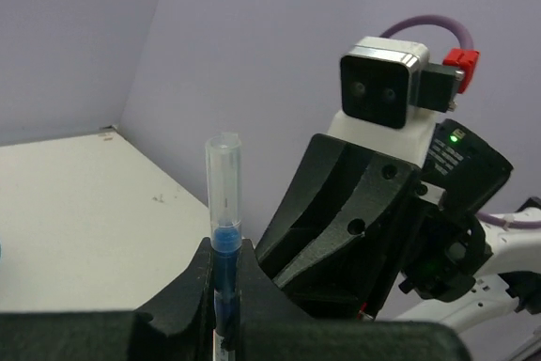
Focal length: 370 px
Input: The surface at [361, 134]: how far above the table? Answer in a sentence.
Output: The surface at [361, 134] is 42.6 cm above the table.
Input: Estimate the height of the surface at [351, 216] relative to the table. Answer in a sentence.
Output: Relative to the table, the height of the surface at [351, 216] is 40.1 cm.
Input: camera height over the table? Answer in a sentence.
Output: The lens's height over the table is 46.8 cm.
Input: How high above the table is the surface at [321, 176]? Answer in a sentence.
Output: The surface at [321, 176] is 40.3 cm above the table.
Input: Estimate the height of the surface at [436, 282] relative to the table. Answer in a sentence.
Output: The surface at [436, 282] is 34.9 cm above the table.
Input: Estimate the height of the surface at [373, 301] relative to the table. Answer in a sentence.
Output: Measured up from the table, the surface at [373, 301] is at 36.1 cm.
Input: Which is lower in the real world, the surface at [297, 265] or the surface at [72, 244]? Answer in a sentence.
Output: Of the surface at [297, 265] and the surface at [72, 244], the surface at [72, 244] is lower.
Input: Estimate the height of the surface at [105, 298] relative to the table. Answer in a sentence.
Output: Measured up from the table, the surface at [105, 298] is at 0.0 cm.
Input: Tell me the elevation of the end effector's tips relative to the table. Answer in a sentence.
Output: The tool tip's height over the table is 37.5 cm.
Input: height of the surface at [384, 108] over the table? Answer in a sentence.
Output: Relative to the table, the height of the surface at [384, 108] is 44.5 cm.
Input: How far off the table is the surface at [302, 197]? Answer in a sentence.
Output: The surface at [302, 197] is 39.1 cm above the table.
